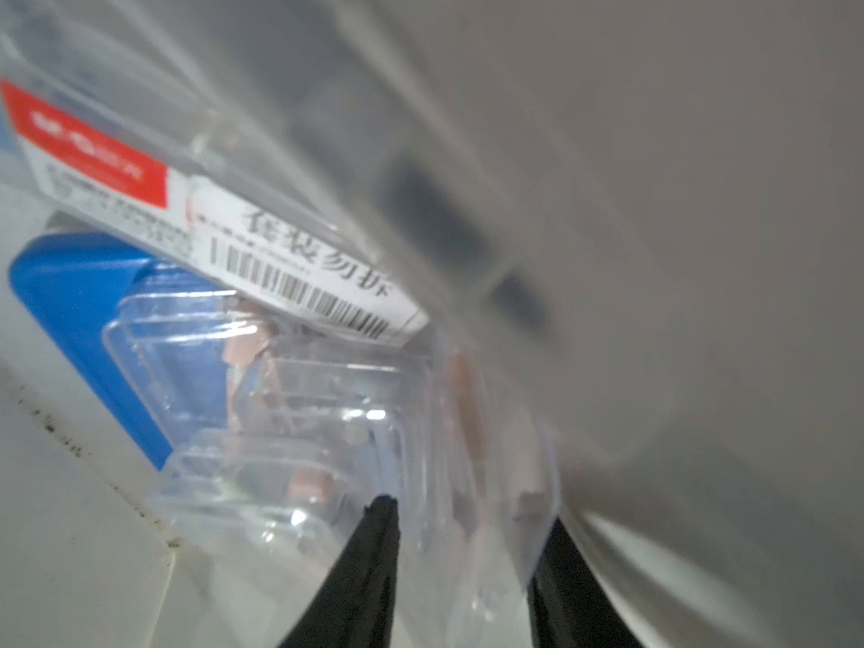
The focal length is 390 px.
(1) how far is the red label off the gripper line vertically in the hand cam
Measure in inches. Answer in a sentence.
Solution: The red label is 3.3 inches up.
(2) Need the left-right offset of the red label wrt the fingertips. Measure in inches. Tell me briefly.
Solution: Estimate: 2.4 inches to the left.
